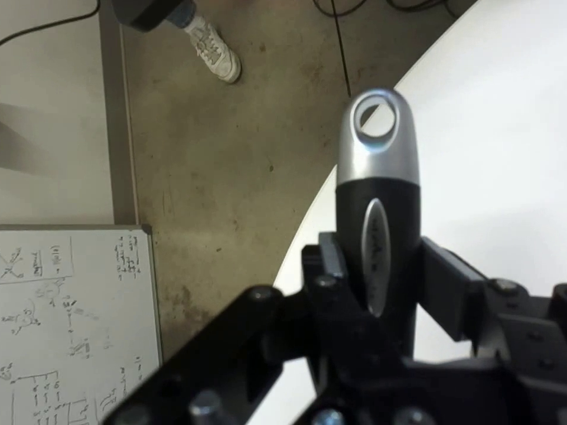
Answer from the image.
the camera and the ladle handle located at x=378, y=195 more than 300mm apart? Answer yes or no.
No
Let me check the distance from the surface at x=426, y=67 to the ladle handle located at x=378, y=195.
175mm
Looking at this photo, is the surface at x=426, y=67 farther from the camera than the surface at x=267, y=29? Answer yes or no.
No
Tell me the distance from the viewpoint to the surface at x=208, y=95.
1670mm
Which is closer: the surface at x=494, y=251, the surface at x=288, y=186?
The surface at x=494, y=251
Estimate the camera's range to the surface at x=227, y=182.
1575mm
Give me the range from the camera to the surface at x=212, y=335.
103mm
